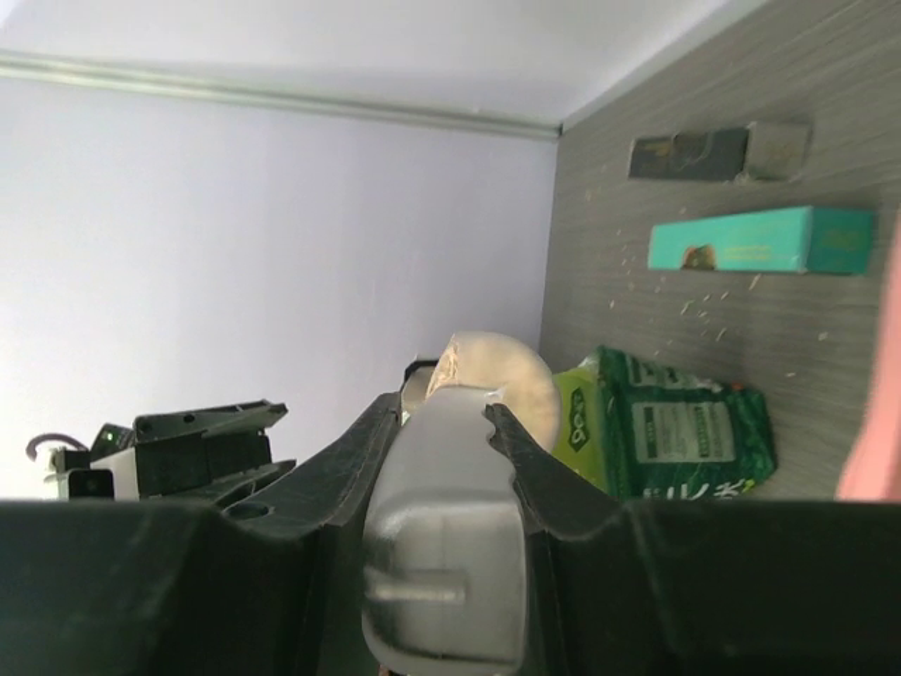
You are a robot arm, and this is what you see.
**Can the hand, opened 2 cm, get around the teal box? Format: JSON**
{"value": false}

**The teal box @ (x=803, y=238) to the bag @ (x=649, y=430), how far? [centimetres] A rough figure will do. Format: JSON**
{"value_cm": 17}

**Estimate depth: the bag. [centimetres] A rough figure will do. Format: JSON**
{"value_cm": 42}

